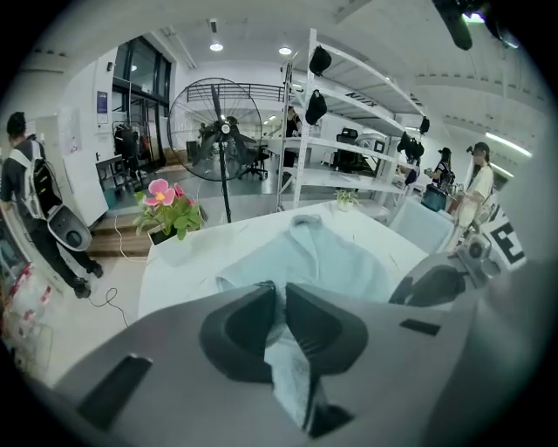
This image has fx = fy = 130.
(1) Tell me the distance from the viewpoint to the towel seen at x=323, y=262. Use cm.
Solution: I'd estimate 25.8 centimeters.
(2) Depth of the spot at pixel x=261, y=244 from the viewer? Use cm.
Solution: Somewhere near 30.4 centimeters.
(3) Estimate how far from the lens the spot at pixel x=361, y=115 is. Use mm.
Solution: The depth is 1149 millimeters.
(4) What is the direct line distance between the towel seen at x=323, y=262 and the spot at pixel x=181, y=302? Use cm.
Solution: Around 27.3 centimeters, point to point.
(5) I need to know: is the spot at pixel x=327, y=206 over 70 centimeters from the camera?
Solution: No.
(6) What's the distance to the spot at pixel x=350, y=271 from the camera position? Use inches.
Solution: 9.3 inches.
